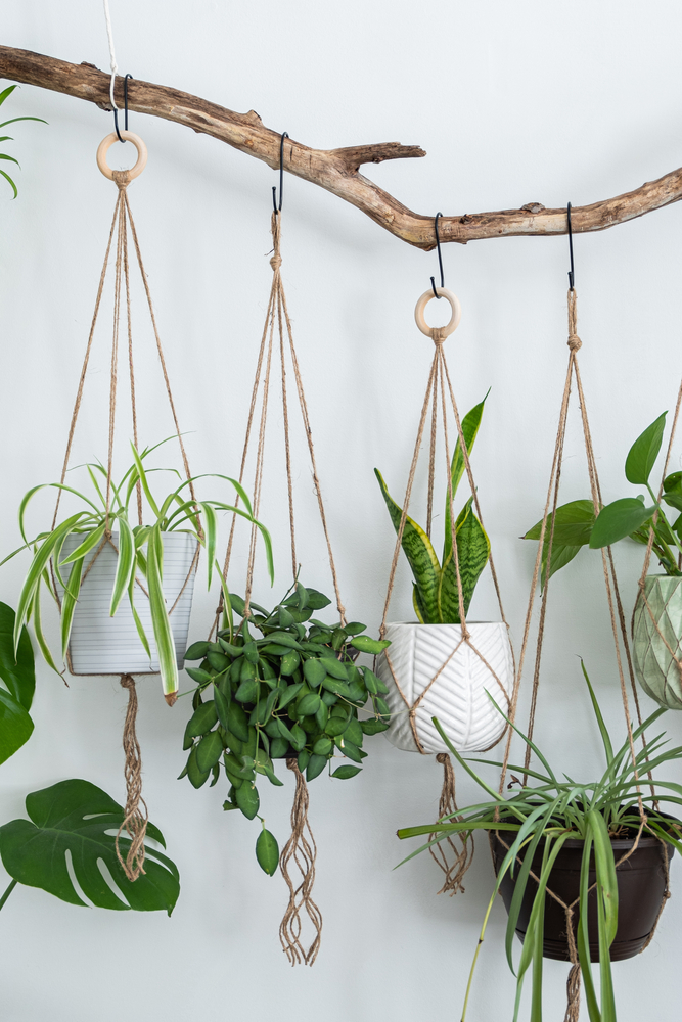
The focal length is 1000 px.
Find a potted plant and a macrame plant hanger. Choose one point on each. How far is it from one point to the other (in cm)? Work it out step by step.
Potted plant: pixel (439, 634), depth ≈ 101.4 cm
Macrame plant hanger: pixel (266, 354), depth ≈ 118.8 cm
Gap across the image ≈ 36.5 cm
Depth gap = 118.8 − 101.4 = 17.4 cm
Straight-line distance = √(gap across the image² + depth gap²) = √(36.5² + 17.4²) = 40.4 cm
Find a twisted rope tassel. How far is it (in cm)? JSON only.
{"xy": [132, 789], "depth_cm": 103.4}
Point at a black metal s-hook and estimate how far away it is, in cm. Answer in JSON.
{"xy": [571, 249], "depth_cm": 105.9}
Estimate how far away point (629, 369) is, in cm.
114.6
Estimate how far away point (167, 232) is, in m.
1.209
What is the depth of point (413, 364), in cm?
117.6
